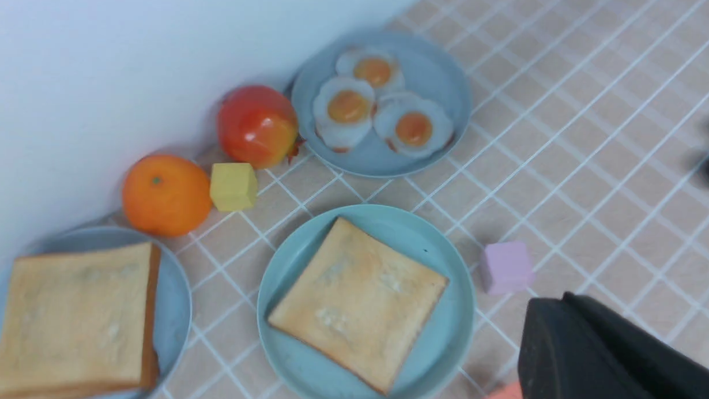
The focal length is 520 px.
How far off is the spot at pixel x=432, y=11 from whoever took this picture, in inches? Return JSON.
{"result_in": 24.5}

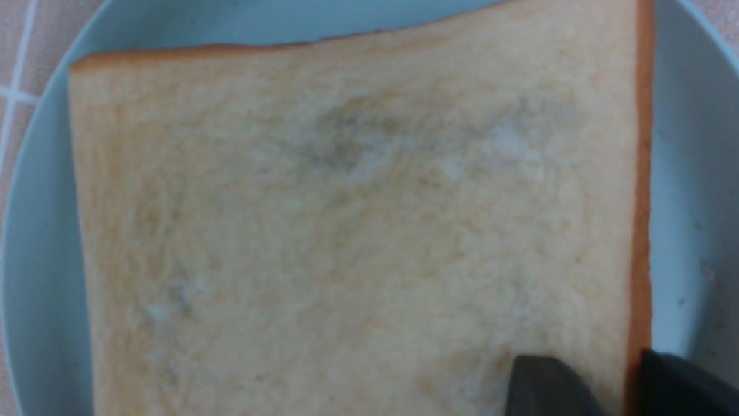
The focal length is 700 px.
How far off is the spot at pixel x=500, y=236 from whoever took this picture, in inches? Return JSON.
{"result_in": 4.8}

